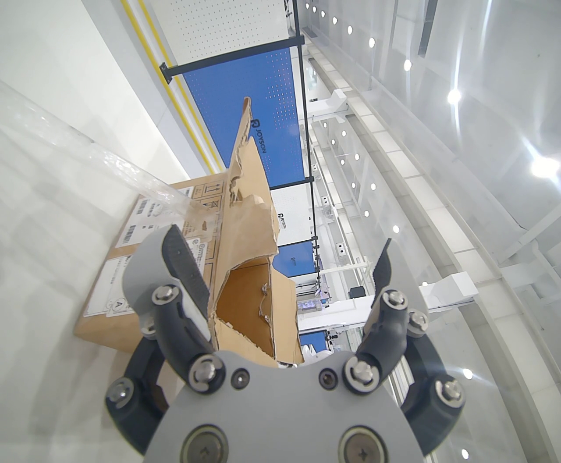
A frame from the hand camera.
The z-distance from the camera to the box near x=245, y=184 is 405 mm.
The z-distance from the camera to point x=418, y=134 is 5707 mm.
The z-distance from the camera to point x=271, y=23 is 1527 mm.
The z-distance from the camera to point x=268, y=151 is 2416 mm.
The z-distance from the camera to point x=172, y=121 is 1700 mm.
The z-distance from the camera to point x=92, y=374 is 219 mm.
